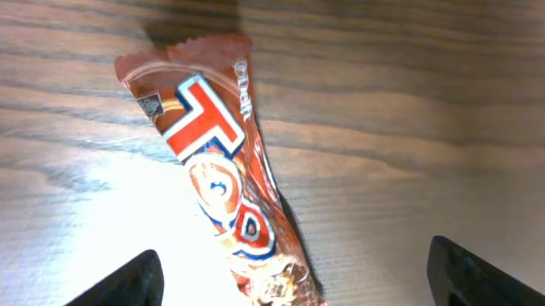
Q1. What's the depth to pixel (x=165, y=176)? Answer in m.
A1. 0.173 metres

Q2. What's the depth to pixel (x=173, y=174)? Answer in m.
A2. 0.174 metres

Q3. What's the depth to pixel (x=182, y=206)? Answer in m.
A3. 0.179 metres

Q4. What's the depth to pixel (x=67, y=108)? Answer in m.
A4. 0.156 metres

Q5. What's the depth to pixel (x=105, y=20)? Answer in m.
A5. 0.149 metres

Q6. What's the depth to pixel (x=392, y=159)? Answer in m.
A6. 0.196 metres

